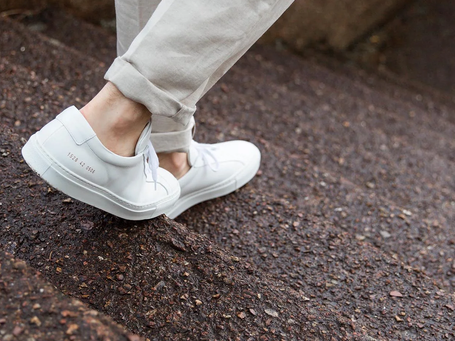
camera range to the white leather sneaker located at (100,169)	1.38 m
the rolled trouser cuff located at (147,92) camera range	1.29 m
